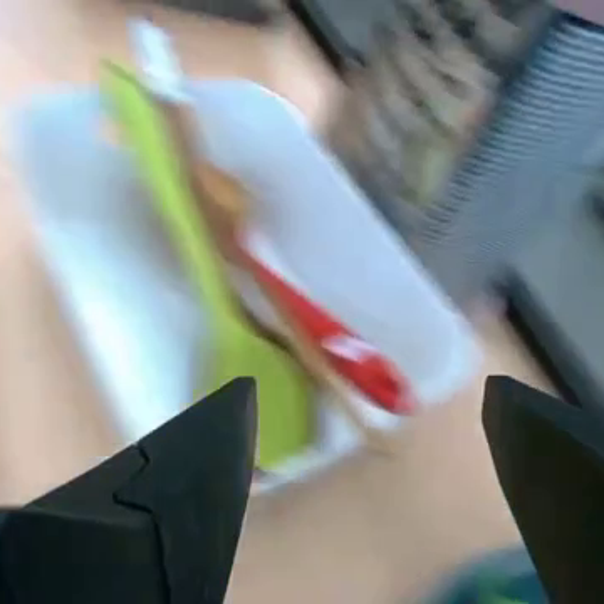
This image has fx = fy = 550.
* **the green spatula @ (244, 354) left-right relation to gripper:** left
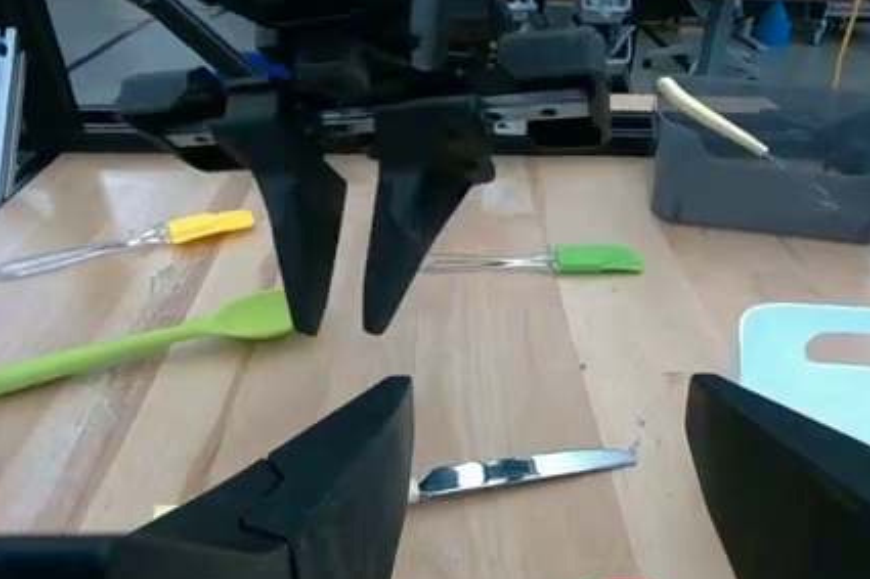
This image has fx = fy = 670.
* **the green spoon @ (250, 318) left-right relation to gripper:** left
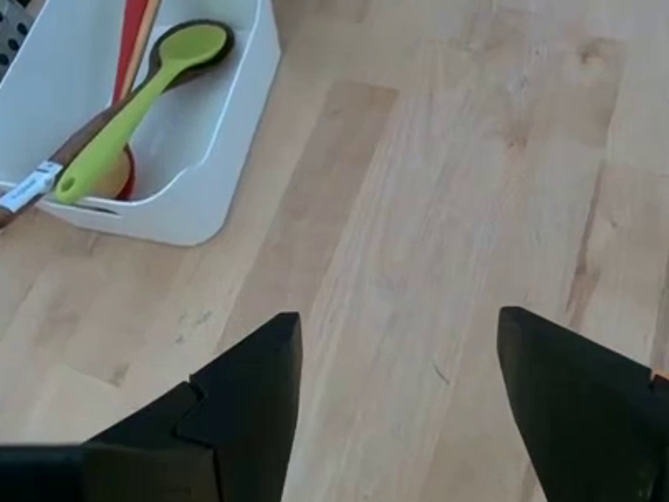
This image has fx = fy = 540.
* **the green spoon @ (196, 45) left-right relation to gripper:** left
